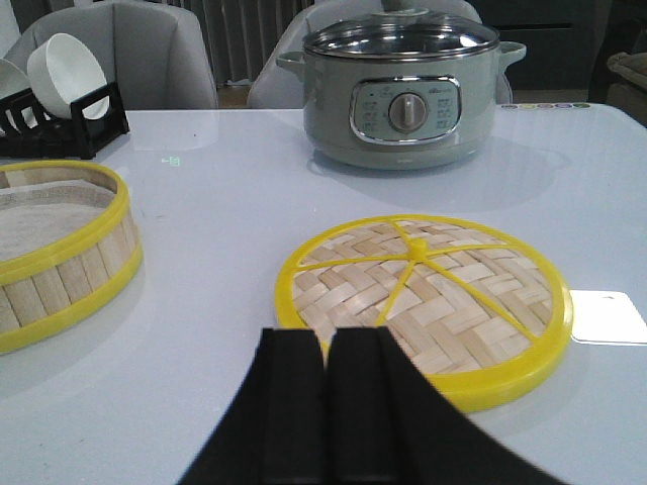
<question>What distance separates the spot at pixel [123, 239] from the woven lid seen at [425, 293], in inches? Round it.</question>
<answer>10 inches.</answer>
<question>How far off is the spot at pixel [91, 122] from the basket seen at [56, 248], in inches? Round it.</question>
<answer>16 inches.</answer>
